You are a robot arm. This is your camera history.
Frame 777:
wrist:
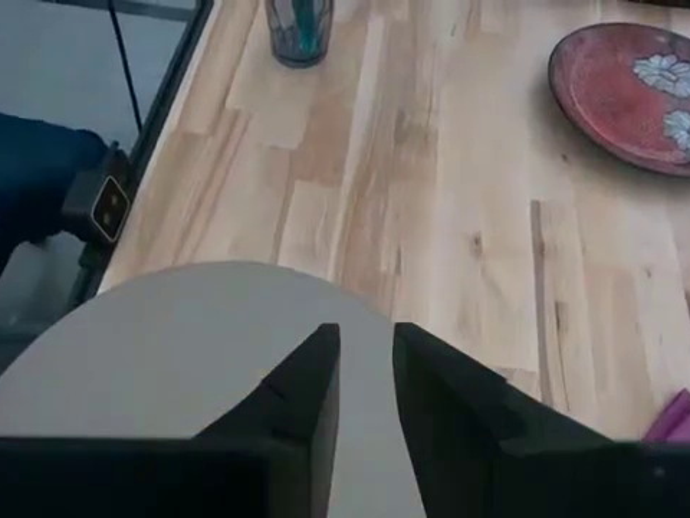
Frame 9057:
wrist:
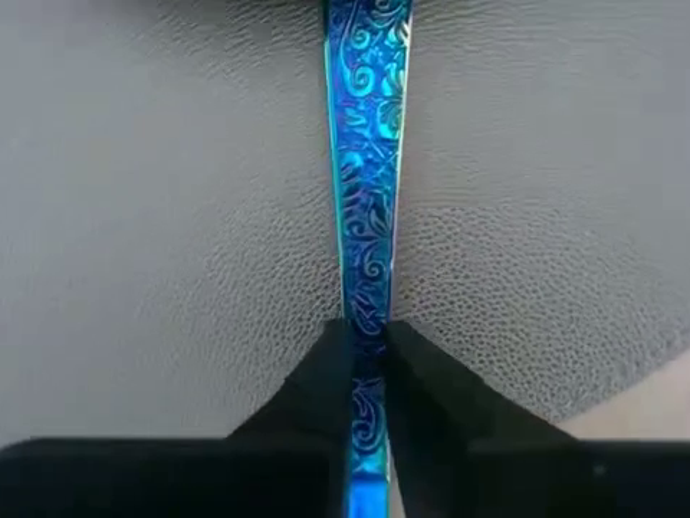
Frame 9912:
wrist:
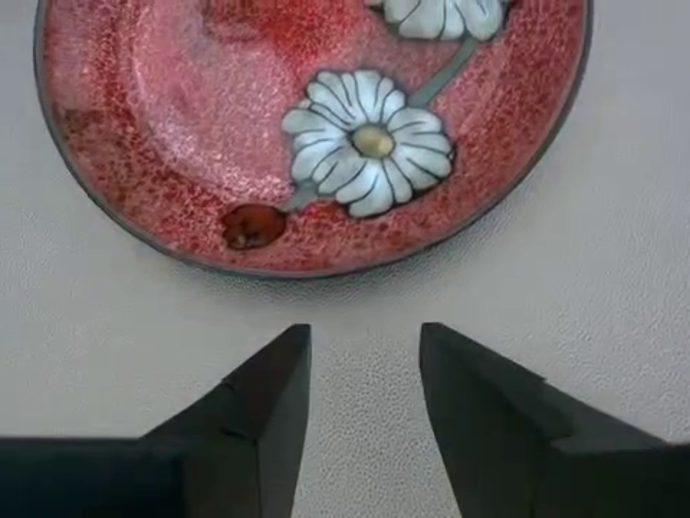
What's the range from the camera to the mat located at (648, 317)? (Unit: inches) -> 6.8
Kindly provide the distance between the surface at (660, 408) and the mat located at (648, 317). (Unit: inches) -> 1.3
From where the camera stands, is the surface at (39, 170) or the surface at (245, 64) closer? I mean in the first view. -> surface at (245, 64)
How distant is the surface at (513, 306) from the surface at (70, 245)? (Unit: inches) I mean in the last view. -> 7.1
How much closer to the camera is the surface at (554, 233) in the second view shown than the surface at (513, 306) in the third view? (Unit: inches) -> 3.0
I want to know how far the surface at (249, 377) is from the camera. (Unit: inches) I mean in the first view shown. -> 13.8
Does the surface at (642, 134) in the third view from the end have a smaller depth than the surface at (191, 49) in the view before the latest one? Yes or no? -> No
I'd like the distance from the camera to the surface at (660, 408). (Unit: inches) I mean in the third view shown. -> 6.6
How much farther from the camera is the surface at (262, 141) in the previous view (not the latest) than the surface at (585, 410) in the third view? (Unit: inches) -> 1.3
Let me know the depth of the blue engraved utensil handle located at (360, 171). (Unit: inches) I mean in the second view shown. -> 3.8
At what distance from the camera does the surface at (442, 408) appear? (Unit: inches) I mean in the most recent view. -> 3.6
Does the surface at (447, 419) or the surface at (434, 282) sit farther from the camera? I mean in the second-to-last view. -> surface at (434, 282)
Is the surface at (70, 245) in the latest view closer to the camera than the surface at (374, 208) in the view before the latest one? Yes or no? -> No
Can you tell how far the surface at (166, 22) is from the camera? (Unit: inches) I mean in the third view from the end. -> 68.2
